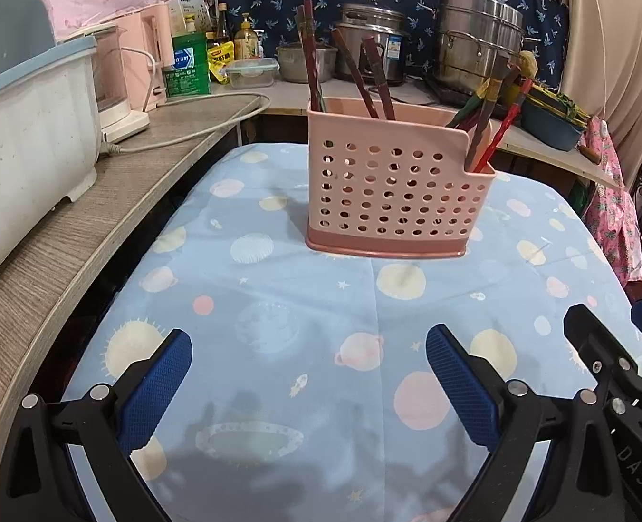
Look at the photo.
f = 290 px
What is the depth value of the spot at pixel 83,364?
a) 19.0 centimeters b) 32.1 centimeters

a

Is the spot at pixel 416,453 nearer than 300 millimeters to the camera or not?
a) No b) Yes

b

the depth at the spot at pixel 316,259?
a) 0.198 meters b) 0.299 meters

b

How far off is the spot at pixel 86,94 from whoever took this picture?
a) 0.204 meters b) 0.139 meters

a

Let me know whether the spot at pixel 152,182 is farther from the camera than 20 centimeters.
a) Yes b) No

a

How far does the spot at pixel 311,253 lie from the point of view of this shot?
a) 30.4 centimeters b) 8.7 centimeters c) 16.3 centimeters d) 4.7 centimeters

a

